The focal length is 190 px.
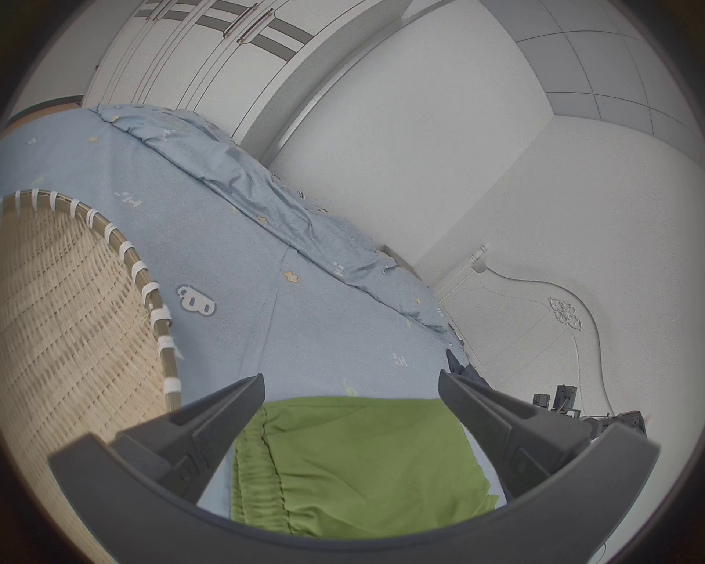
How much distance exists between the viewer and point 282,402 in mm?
169

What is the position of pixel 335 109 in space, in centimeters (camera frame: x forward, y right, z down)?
(104.1, -12.2, -119.6)

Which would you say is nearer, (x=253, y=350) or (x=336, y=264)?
(x=253, y=350)

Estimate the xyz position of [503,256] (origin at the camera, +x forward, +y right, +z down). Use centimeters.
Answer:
(104.1, 99.1, -16.6)

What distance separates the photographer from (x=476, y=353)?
2.964 ft

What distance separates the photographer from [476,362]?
87.4 cm

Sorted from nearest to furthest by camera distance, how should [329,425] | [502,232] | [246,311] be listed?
1. [329,425]
2. [246,311]
3. [502,232]

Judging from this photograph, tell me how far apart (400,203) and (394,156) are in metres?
0.379

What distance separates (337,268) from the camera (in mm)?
512

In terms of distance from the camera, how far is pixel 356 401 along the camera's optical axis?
0.774 ft

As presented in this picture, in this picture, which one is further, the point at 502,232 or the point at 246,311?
the point at 502,232

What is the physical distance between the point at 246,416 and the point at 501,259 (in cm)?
143.0

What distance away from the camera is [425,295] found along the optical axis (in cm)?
80.4

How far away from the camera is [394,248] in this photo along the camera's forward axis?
1694 mm

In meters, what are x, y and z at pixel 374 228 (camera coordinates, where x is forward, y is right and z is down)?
(1.567, 0.186, -0.452)

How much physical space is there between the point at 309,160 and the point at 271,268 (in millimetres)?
1239

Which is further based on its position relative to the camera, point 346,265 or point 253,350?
point 346,265

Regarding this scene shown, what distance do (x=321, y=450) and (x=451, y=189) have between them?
6.105 ft

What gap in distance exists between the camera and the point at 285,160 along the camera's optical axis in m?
1.189

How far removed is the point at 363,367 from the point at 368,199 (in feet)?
4.529

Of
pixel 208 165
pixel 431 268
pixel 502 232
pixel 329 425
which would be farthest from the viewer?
pixel 431 268

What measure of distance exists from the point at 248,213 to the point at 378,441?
499 millimetres

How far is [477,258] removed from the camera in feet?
3.932
